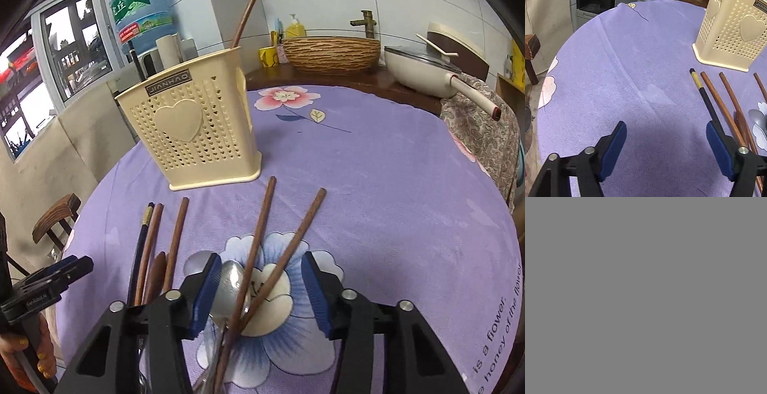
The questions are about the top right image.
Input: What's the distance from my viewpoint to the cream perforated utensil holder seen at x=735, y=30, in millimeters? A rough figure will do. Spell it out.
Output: one hundred sixty-four millimetres
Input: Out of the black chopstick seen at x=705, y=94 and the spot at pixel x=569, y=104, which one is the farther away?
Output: the black chopstick seen at x=705, y=94
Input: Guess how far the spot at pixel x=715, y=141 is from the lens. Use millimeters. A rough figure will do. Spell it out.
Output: eighty-seven millimetres
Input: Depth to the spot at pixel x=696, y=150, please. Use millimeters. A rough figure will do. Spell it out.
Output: one hundred forty millimetres
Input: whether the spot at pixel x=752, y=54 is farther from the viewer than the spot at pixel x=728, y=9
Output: yes
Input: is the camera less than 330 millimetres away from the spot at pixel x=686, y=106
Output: yes
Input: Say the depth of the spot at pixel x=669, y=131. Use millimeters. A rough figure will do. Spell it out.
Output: one hundred fifty-one millimetres
